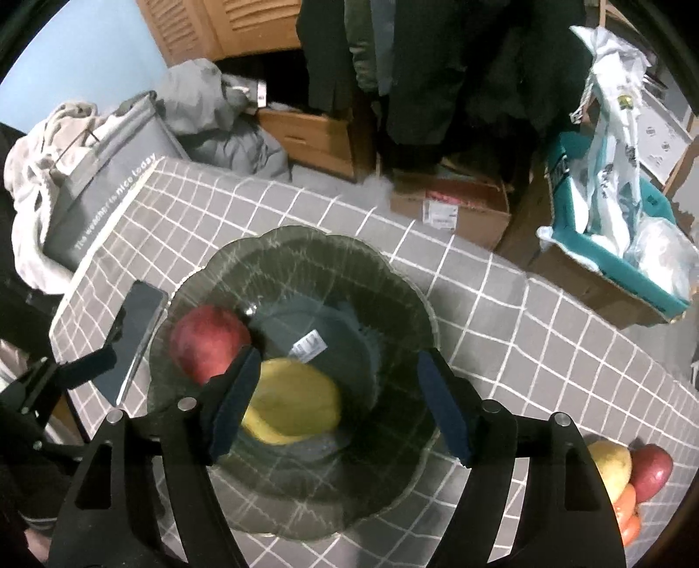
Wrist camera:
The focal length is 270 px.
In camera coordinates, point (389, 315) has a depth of 20.4 cm.
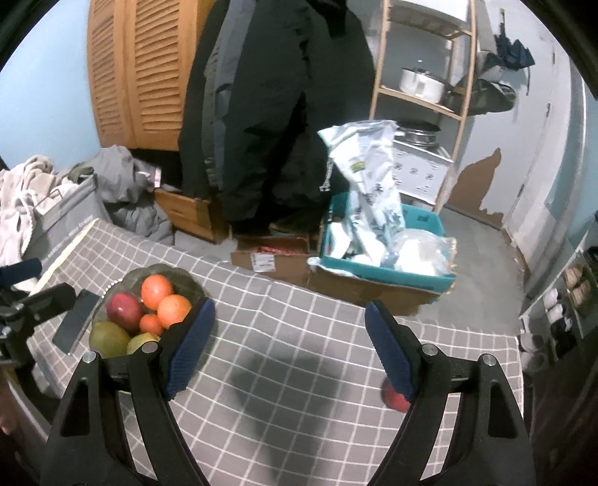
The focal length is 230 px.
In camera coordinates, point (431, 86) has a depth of 47.7 cm.
